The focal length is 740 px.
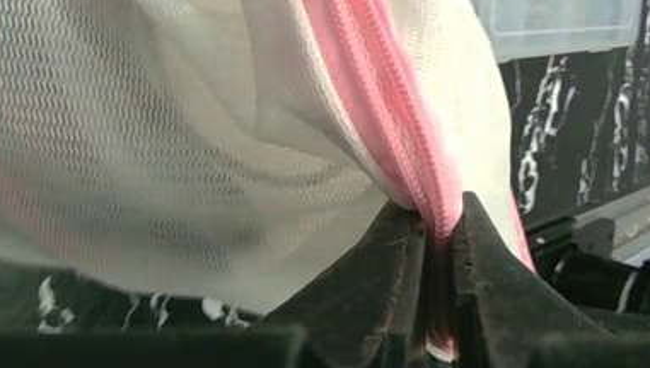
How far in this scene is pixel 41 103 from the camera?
0.15 meters

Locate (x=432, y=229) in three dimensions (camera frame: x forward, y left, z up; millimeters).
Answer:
(120, -18, -7)

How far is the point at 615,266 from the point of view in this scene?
49.7cm

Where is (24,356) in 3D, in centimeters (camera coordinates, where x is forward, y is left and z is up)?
(3.7, 1.3, -0.8)

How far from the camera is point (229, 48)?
0.450 feet

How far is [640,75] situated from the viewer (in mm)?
595

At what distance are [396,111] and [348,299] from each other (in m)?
0.04

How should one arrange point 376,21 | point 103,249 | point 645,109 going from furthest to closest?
point 645,109, point 103,249, point 376,21

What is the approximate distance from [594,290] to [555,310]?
0.44 m

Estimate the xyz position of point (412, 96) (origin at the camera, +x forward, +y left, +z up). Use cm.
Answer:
(11.5, -1.4, 1.4)

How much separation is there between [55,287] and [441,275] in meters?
0.18

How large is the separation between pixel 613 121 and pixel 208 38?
0.50 metres

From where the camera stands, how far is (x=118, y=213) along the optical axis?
0.16 m

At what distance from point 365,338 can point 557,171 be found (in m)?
0.47

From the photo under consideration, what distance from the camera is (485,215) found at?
0.12 metres

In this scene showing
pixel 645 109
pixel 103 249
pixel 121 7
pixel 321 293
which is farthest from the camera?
pixel 645 109

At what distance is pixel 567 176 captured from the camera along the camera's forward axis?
0.53m

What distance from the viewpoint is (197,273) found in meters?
0.17

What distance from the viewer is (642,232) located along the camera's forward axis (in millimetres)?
674

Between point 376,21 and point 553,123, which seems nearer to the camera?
point 376,21

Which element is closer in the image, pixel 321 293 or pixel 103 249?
pixel 321 293

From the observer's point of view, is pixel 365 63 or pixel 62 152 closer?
pixel 365 63
